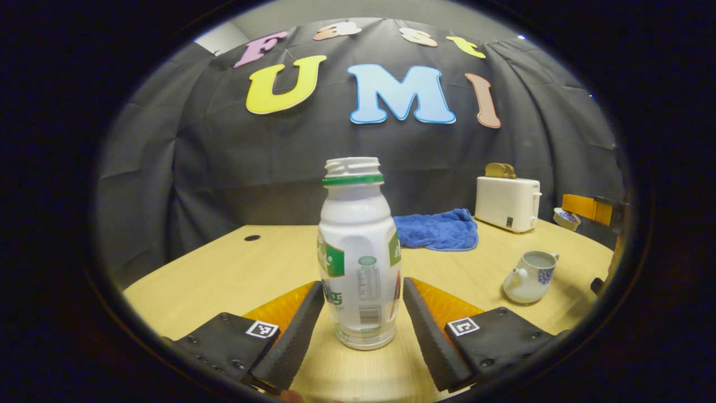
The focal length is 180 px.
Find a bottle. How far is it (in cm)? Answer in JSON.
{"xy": [359, 245], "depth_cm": 10.0}
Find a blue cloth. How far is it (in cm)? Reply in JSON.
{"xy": [443, 231], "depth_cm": 41.3}
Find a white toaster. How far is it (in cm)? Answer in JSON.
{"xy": [508, 196], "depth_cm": 39.7}
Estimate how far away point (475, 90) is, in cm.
49.6
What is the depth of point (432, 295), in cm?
10.9
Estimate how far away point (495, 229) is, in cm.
43.3
